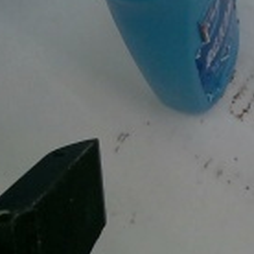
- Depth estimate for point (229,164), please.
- That's 272 mm.
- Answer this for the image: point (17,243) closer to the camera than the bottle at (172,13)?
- yes
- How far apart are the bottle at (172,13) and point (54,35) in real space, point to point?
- They're about 188 mm apart.
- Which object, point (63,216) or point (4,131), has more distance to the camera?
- Point (4,131), by depth.
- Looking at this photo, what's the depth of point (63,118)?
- Approximately 316 mm.
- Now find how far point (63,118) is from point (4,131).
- Close to 46 mm.
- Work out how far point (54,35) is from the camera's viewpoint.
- Point (54,35) sits about 336 mm away.
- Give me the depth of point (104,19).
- Point (104,19) sits about 327 mm away.
